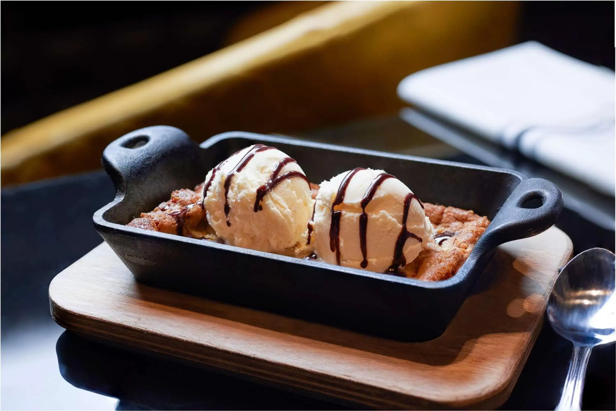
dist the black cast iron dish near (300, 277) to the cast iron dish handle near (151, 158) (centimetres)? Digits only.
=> 11.7
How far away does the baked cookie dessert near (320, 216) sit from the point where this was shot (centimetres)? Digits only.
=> 40.1
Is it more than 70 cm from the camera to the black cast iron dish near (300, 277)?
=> no
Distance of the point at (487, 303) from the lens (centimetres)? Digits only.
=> 39.3
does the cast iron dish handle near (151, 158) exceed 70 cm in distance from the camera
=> no
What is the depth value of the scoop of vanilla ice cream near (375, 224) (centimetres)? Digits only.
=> 39.2
